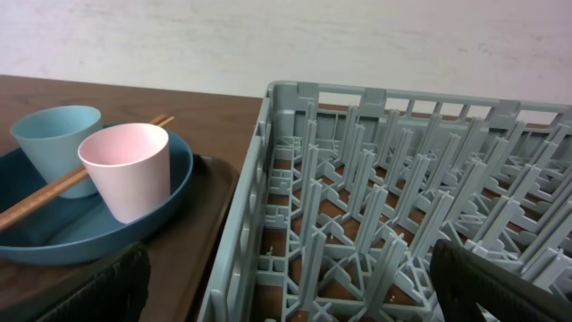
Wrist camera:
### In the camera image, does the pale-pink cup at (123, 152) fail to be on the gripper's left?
no

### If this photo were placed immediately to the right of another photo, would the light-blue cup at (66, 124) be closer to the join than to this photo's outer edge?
yes

